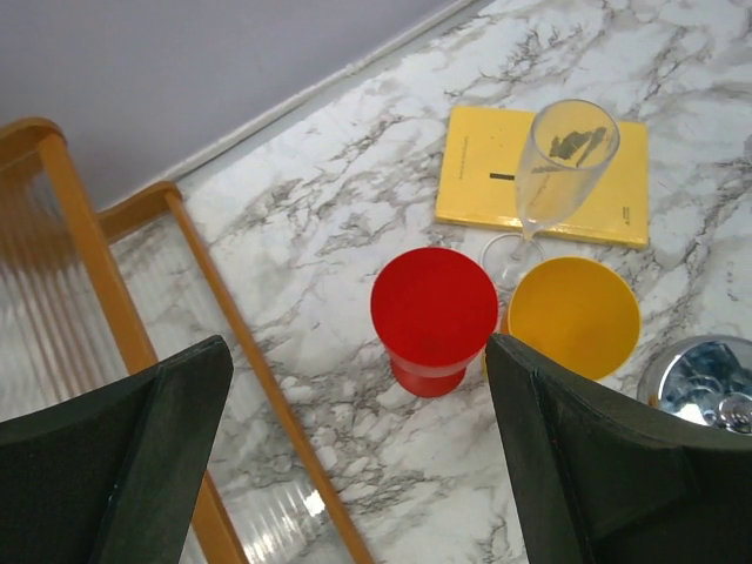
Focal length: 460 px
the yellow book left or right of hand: Right.
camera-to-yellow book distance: 0.516m.
